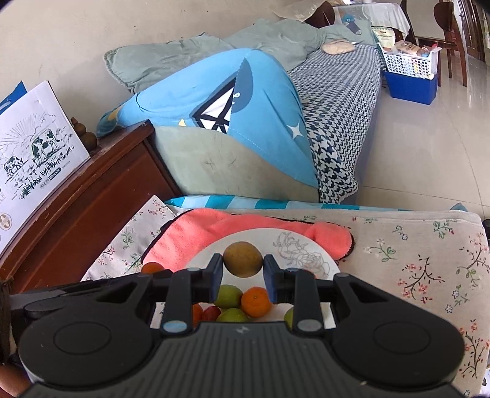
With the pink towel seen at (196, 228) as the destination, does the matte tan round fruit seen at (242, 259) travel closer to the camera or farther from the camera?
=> Farther.
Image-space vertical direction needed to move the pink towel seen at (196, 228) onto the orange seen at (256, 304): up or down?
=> Down.
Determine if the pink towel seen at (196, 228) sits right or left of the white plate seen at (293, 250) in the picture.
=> Left.
